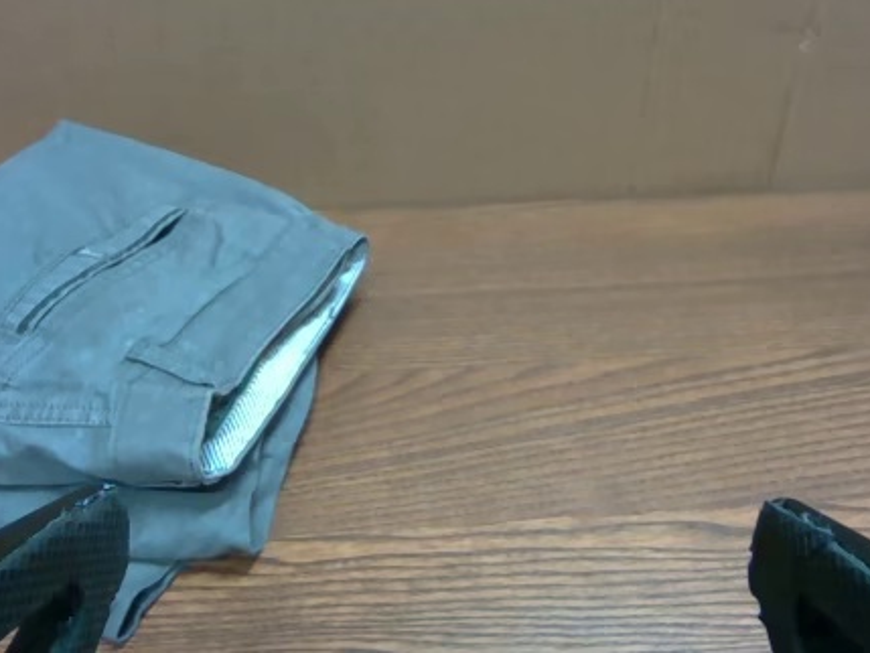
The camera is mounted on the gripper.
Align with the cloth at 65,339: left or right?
Left
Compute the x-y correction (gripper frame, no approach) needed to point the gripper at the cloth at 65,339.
17.6 centimetres left, 8.3 centimetres down
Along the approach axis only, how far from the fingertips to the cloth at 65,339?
19.2 centimetres
